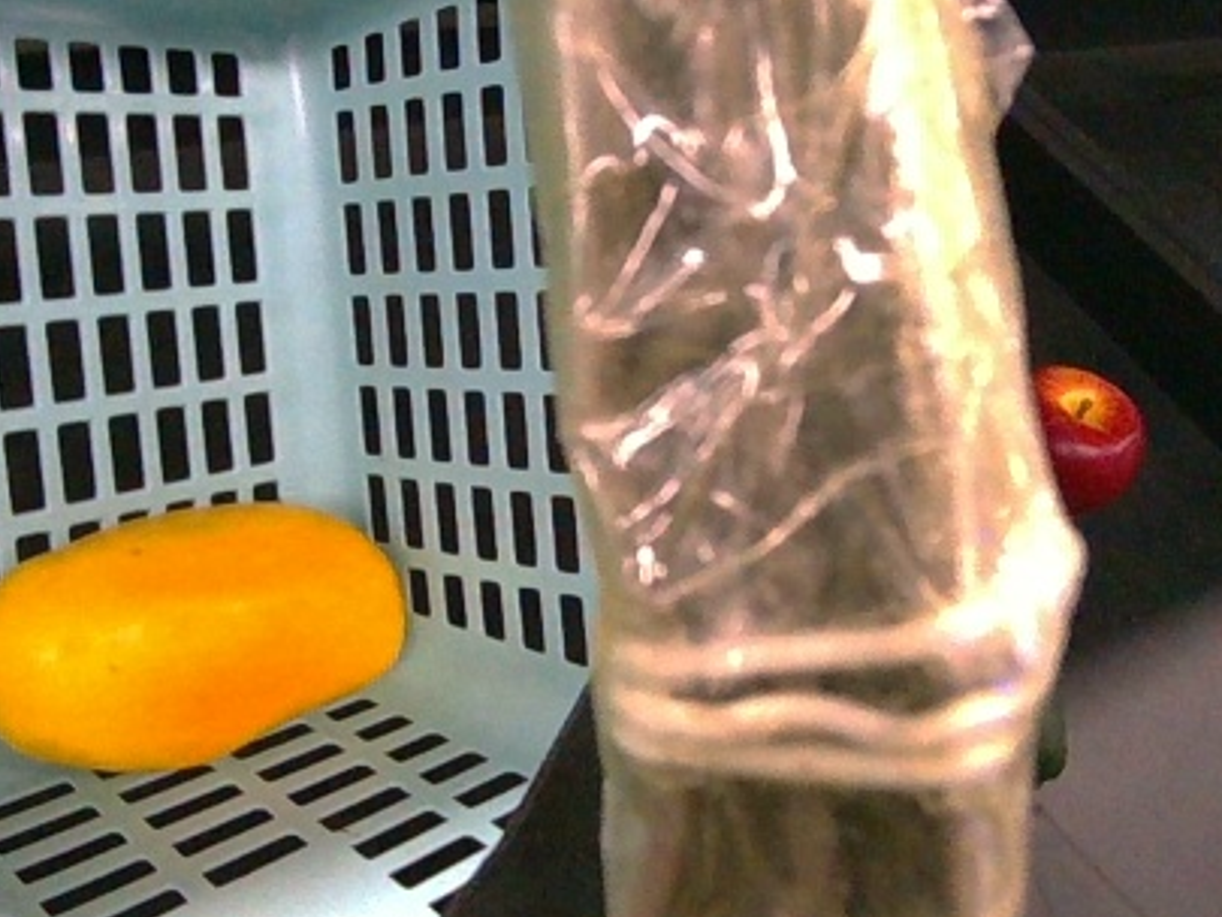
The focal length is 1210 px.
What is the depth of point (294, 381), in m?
0.36
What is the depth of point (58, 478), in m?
0.32
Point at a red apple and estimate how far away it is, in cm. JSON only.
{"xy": [1090, 423], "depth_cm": 70.2}
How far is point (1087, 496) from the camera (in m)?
0.70
